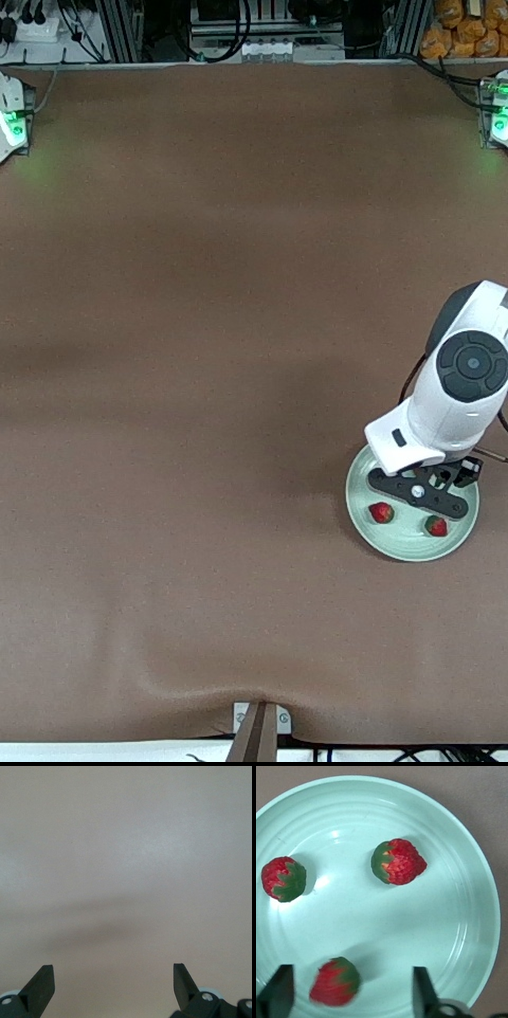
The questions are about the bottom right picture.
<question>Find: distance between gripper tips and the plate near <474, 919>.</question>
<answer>My estimate: 0.099 metres.</answer>
